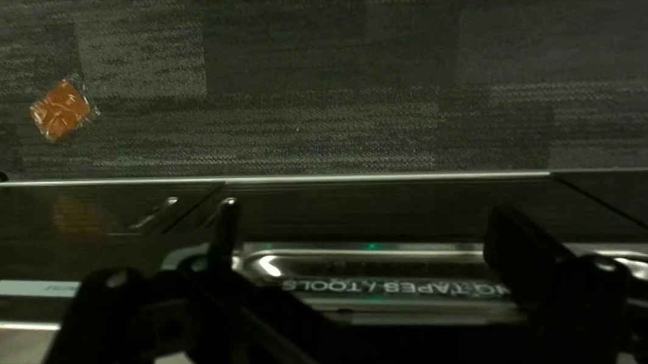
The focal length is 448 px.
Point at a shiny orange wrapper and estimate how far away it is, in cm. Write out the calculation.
Position in the image: (60, 111)
Endpoints: (50, 89), (76, 129)
Apparent size = √((76 − 50)² + (129 − 89)²) = 48 px
Real size ≈ 11.8 cm
Depth = focal length × real size / apparent size = 448 × 11.8 / 48 = 110.1 cm
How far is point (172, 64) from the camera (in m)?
1.08
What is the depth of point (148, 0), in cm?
104.1
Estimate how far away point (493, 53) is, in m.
0.99
